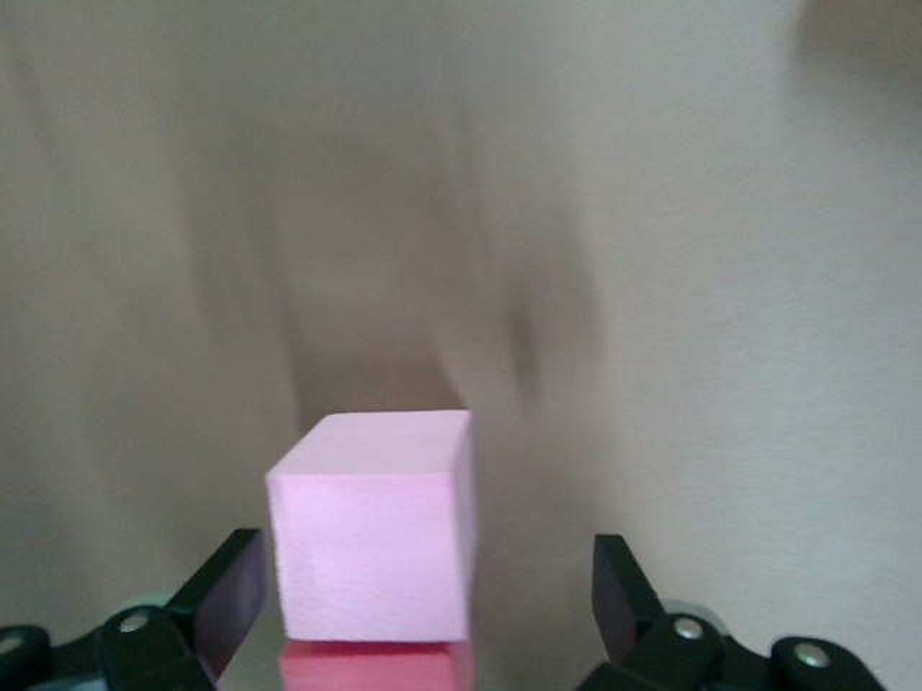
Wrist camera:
[request] Please say if the pink block at (372, 493) is on the left or right of the tool.
[reply] Left
[request] Robot, how far up or down in your own frame do you need to shift to line up with the pink block at (372, 493)?
[reply] 2.3 cm up
[request] Can you tell how far the pink block at (372, 493) is from the camera?
[reply] ~15.8 cm
